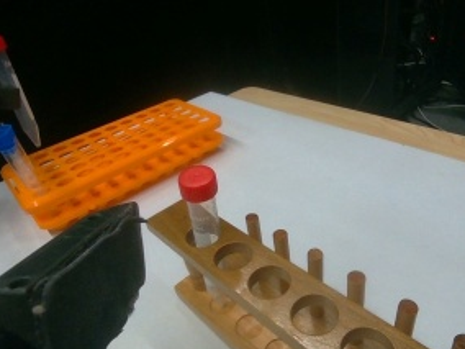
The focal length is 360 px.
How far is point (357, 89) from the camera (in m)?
1.607
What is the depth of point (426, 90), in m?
1.960
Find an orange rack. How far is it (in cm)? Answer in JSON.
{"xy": [92, 169], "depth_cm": 38.6}
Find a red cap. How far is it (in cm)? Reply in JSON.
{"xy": [197, 176], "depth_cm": 19.3}
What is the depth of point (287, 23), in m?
1.543
